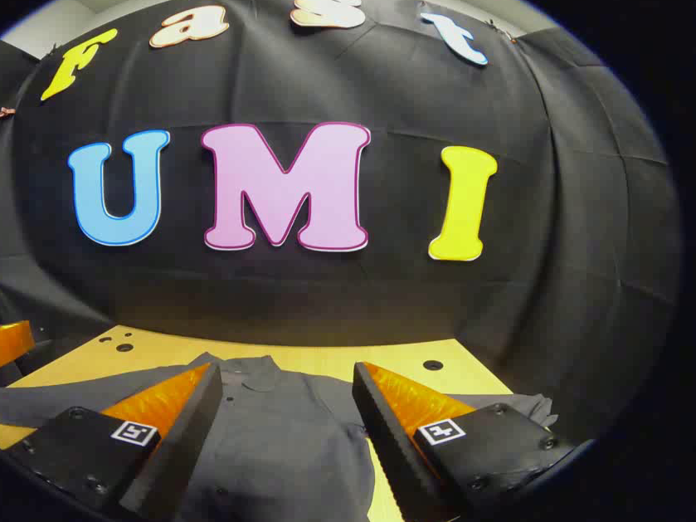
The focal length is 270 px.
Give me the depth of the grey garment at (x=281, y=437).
397 millimeters
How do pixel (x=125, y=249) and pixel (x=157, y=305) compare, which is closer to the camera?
pixel (x=125, y=249)
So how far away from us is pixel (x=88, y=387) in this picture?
319 millimeters
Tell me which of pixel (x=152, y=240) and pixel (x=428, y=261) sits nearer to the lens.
pixel (x=152, y=240)
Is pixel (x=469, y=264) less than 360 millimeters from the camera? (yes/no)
no
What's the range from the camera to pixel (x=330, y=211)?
611 millimeters
